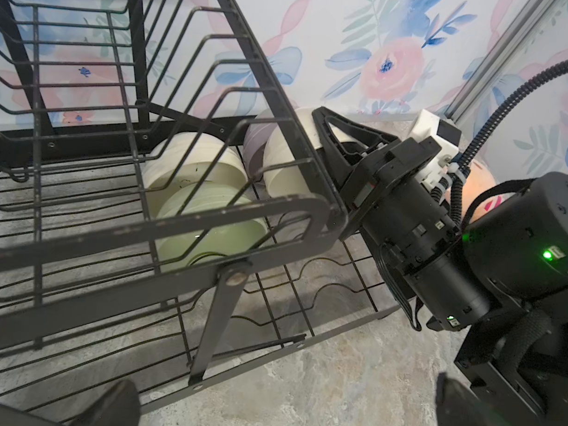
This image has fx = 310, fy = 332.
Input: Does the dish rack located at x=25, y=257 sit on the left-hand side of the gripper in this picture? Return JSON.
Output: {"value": true}
